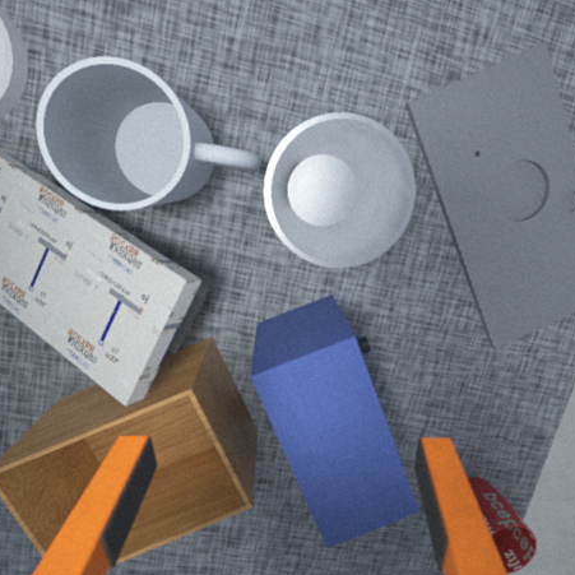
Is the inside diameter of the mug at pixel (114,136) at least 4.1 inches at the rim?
No
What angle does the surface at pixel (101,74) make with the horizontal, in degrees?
90°
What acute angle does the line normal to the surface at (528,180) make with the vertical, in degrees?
0°
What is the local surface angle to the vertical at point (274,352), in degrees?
0°
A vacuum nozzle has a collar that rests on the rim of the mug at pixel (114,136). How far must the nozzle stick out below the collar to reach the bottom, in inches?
3.7 inches
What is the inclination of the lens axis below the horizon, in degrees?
76°
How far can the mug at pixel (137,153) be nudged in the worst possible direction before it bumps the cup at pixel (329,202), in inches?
0.4 inches
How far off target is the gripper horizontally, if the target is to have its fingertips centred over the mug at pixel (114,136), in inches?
4.9 inches
